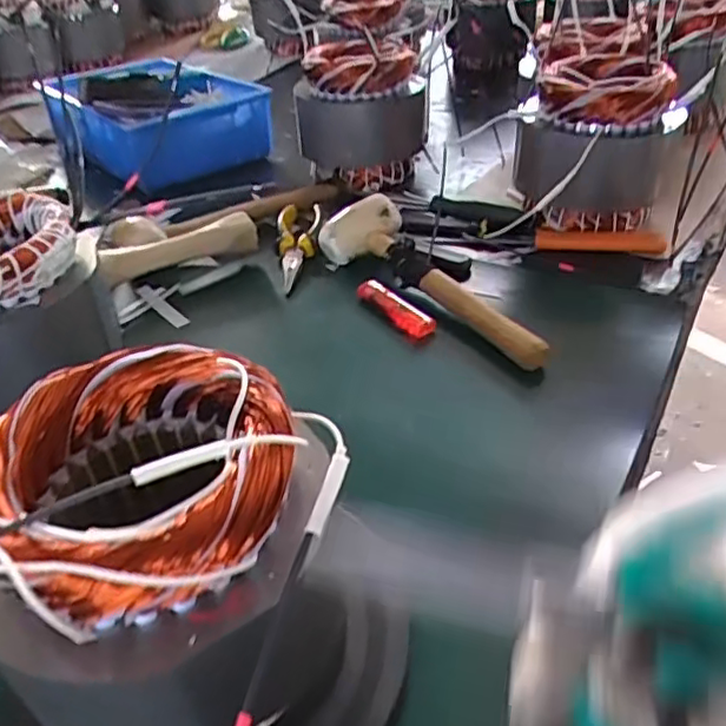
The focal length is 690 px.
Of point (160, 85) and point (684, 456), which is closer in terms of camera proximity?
point (160, 85)

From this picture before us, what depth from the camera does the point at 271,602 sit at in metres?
0.248

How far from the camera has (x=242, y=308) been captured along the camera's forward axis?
24.27 inches

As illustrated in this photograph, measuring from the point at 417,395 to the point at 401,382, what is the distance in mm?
21

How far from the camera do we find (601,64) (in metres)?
0.655

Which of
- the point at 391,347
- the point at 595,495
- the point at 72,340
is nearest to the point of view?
the point at 595,495

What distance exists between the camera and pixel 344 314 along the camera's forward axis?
0.592 meters

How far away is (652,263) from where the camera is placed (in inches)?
25.18

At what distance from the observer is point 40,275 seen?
448 millimetres

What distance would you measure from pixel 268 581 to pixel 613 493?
0.821 ft

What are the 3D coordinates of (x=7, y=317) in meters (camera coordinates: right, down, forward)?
(-0.230, -0.029, 0.446)

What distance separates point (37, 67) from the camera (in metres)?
1.327

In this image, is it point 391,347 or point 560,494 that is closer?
point 560,494

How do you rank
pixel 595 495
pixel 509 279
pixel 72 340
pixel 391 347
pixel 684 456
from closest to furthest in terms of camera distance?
pixel 595 495
pixel 72 340
pixel 391 347
pixel 509 279
pixel 684 456

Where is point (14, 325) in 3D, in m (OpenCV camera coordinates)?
(-0.226, -0.024, 0.448)

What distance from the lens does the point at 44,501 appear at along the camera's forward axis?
0.294 m

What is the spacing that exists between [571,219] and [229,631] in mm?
571

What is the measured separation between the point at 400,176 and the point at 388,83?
12.9 centimetres

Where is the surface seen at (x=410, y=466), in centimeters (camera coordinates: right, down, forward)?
(3.1, 6.8, 45.2)

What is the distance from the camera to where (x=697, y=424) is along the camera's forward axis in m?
1.593

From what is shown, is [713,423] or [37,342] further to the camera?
[713,423]

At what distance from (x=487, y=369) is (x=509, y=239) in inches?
8.30

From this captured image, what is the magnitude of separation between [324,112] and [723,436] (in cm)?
126.1
